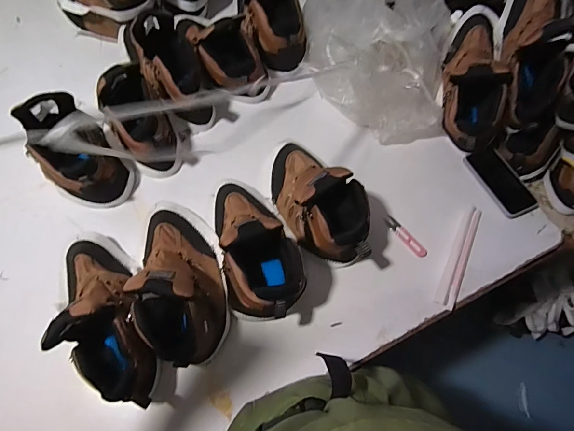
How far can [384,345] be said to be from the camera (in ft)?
2.110

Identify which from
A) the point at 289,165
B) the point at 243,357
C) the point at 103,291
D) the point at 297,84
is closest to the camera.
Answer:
the point at 103,291

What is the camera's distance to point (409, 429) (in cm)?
25.9

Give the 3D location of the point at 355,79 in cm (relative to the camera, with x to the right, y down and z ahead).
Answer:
(13.5, -26.9, 73.2)

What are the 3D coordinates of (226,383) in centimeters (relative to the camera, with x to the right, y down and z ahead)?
(-10.1, 27.9, 59.8)

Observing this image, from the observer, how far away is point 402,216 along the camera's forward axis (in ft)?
2.447

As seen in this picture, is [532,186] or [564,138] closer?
[564,138]

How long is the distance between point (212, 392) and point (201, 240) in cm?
26.6

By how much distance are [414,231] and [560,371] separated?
1.083m

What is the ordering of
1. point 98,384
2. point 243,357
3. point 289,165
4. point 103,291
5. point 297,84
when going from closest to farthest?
1. point 98,384
2. point 103,291
3. point 243,357
4. point 289,165
5. point 297,84

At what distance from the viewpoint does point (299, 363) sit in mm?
620

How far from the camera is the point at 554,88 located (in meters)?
0.664

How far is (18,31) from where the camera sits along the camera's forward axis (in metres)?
0.901

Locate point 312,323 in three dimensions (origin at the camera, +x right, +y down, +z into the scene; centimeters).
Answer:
(4.6, 19.3, 64.8)

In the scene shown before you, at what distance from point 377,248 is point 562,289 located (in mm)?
1002

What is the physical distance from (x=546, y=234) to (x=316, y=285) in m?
0.477

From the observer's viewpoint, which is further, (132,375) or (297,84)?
(297,84)

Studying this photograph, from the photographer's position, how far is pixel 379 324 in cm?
65.9

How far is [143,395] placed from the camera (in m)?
0.524

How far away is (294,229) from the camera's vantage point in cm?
68.4

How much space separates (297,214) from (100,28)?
675 mm

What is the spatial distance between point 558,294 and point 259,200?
118.6 centimetres
